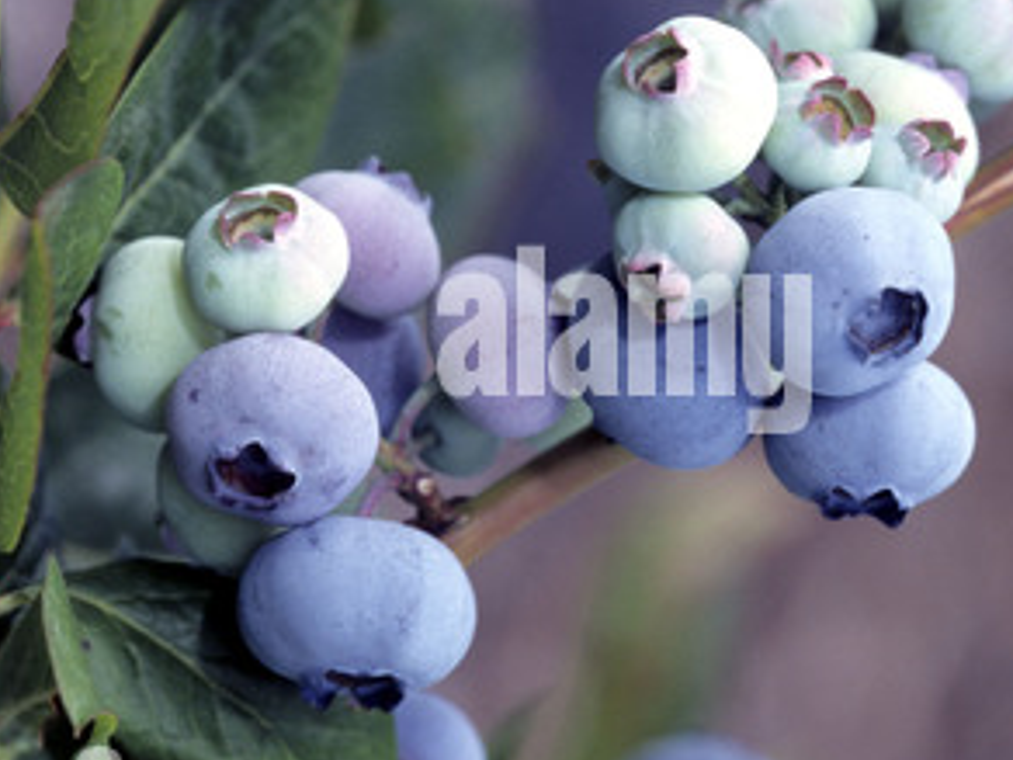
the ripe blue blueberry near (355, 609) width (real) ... 15 millimetres.
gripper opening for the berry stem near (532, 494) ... 4 millimetres.
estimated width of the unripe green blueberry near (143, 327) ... 13 millimetres.
